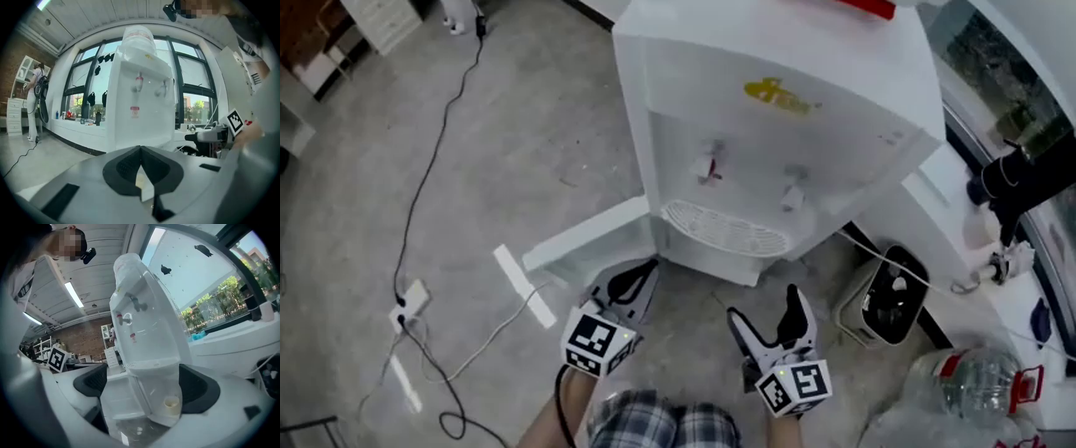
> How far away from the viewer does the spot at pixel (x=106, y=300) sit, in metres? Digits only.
2.78
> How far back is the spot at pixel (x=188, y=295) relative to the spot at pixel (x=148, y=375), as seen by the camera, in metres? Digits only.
0.40
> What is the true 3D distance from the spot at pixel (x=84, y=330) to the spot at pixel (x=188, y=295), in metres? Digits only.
4.40
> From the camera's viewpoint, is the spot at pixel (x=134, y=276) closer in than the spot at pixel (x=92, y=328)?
yes
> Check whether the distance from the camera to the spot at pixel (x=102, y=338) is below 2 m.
no
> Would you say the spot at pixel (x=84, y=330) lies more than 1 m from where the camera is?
yes
